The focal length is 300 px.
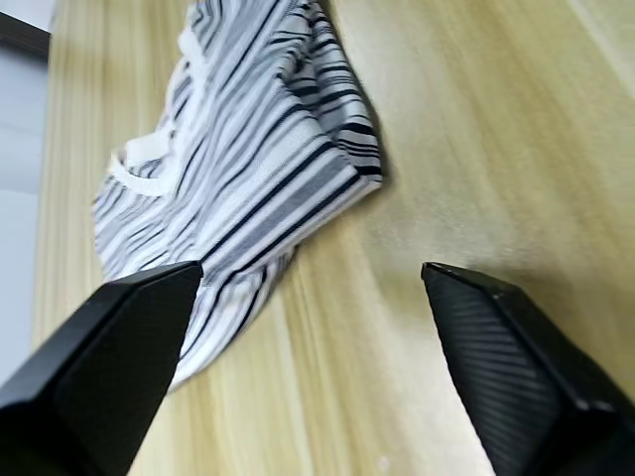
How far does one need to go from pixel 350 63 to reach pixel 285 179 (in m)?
0.063

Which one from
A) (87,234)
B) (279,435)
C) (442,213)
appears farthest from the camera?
(87,234)

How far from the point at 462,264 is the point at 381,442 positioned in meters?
0.077

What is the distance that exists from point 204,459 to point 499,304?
0.207 meters

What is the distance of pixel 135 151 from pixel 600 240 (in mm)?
339

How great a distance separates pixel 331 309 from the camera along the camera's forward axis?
0.454ft

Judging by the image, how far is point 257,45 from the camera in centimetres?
16.4

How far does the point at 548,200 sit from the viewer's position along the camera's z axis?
0.091 metres

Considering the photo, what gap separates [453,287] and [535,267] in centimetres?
3.2

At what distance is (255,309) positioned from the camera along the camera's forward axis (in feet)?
0.540

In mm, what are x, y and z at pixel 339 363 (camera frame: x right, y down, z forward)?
(9, 49, 134)

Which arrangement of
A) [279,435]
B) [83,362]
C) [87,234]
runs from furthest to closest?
[87,234] → [279,435] → [83,362]

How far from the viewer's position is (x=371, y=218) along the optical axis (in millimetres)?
128

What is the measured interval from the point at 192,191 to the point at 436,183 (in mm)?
166

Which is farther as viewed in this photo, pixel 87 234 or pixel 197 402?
pixel 87 234

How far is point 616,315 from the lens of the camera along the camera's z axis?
0.260ft

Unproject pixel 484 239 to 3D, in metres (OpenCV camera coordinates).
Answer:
(0.056, -0.005, 0.101)

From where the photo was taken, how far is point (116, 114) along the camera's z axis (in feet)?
1.204

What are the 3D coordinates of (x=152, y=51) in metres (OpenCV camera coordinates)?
(-0.178, -0.217, 0.319)

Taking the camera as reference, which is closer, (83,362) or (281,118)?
(83,362)

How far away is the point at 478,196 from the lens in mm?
104

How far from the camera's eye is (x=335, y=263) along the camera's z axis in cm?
13.7
